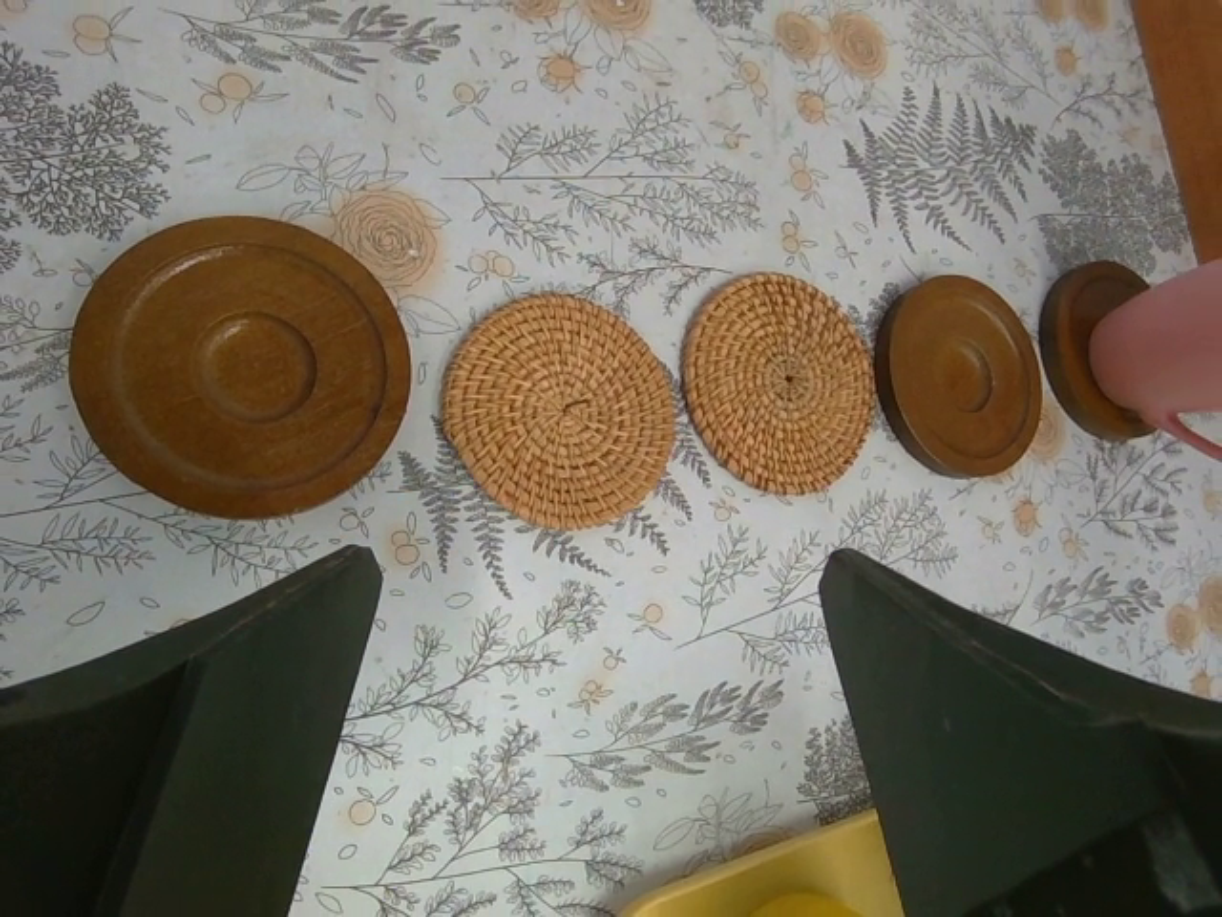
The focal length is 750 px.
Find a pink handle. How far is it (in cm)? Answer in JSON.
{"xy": [1169, 421], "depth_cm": 41.5}
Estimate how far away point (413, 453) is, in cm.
28.8
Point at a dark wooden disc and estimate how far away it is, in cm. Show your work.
Location: (239, 362)
Edges: (239, 218), (239, 516)
Apparent size = 516 - 218 = 298 px
Real size ≈ 10.6 cm
Distance = focal length * real size / apparent size = 750 * 10.6 / 298 = 26.7 cm
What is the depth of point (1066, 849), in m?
0.071
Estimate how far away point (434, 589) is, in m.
0.285
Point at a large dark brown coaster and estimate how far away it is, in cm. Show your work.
Location: (957, 367)
Edges: (943, 278), (972, 475)
Apparent size = sqrt((972 - 943)^2 + (475 - 278)^2) = 199 px
Real size ≈ 10.5 cm
Distance = focal length * real size / apparent size = 750 * 10.5 / 199 = 39.6 cm
